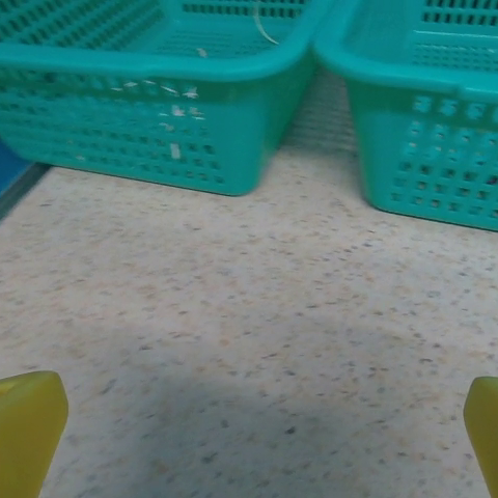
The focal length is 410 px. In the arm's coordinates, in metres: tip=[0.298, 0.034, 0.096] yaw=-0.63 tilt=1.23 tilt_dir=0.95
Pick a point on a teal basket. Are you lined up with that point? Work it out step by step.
Teal basket: at (469, 142)
Spot straight below the gripper: (271, 489)
Offset right in the image ≈ 0.092 m
Offset up in the image ≈ 0.120 m
Image right, in the arm's axes = (cos(yaw), sin(yaw)) = (cos(-0.63), sin(-0.63)) = (0.808, -0.589)
Image up, in the arm's axes = (-sin(yaw), cos(yaw)) = (0.589, 0.808)
Move = offset right × image right + offset up × image up = 0.092 × (0.808, -0.589) + 0.120 × (0.589, 0.808) = (0.145, 0.043) m
Target = tip + move = (0.298, 0.034) + (0.145, 0.043) = (0.443, 0.077) m
Distance to move = √(0.145² + 0.043²) = 0.151 m
Lined up (within 0.02 m)? 0.151 ≥ 0.02, so no
